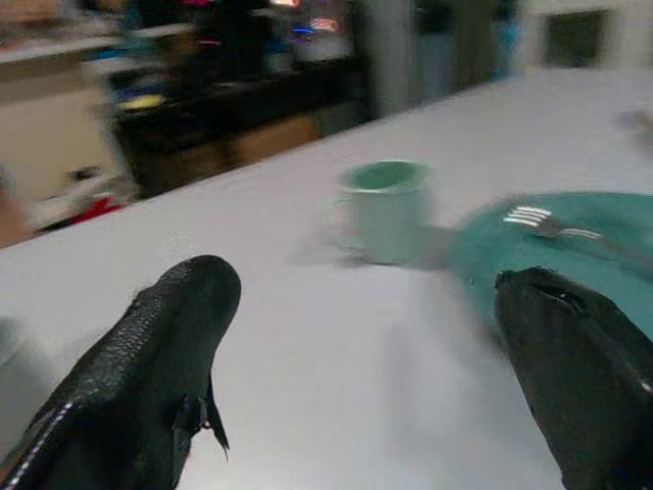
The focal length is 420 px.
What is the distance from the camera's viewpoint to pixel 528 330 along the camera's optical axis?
86 mm

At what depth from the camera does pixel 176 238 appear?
0.526 m

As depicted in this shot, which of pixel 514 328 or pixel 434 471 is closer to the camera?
pixel 514 328

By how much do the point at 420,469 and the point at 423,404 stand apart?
0.135 feet

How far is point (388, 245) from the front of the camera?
0.391m

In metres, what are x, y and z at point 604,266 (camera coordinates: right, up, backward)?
(0.221, -0.018, -0.331)

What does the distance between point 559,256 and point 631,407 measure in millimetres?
323

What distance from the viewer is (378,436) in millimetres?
247

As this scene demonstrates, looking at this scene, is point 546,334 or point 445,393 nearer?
point 546,334

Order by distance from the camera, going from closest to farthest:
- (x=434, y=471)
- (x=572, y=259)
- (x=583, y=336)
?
(x=583, y=336) < (x=434, y=471) < (x=572, y=259)

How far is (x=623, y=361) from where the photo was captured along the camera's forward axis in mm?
62

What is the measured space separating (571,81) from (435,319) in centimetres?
86.3

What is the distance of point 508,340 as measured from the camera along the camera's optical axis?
96 millimetres

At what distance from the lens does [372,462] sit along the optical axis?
23.4 centimetres

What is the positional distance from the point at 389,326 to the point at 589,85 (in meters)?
0.851

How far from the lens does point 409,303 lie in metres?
0.343

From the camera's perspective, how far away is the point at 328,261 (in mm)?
417

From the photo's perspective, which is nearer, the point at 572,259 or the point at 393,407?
the point at 393,407

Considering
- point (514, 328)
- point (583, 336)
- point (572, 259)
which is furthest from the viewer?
point (572, 259)

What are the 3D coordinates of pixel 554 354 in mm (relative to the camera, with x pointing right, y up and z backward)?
(42, -21, -77)

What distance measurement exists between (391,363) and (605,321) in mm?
234

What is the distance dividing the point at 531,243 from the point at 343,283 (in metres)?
0.170

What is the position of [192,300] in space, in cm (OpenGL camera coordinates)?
(-2.5, -1.0, -7.7)
